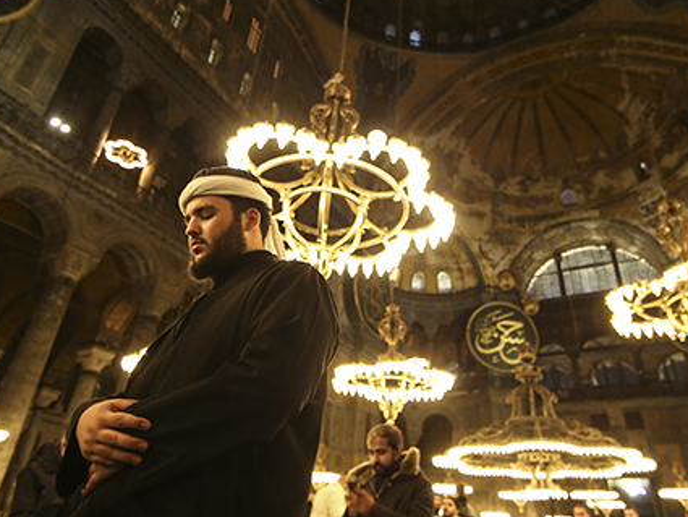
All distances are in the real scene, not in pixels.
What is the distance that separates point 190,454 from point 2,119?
7965 mm

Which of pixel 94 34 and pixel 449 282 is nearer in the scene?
pixel 94 34

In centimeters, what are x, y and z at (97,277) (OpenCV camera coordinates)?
(-501, 32, 1074)

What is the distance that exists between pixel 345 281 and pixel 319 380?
1375 cm

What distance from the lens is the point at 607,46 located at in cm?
1414

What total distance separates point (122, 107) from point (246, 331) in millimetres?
10352

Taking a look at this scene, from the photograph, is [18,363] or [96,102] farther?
[96,102]

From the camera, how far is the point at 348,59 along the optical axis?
50.7 feet

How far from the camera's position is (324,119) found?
4.62m

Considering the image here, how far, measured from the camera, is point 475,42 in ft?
52.0

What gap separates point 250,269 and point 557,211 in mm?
18065

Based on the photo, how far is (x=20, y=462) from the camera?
29.8ft

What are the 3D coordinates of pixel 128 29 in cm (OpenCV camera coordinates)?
(-396, -425, 911)

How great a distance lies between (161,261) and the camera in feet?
31.6

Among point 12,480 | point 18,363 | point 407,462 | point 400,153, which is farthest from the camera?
point 12,480

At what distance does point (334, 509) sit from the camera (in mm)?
5098

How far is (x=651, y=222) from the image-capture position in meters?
15.6

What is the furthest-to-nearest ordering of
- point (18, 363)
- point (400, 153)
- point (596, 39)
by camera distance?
point (596, 39), point (18, 363), point (400, 153)

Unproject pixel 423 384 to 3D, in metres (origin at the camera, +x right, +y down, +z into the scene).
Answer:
(1.18, 1.79, 7.60)

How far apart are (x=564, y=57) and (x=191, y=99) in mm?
11416

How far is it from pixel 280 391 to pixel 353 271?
4579 millimetres

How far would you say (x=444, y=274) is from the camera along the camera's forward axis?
18.6 m

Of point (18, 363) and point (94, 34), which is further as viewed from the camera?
point (94, 34)
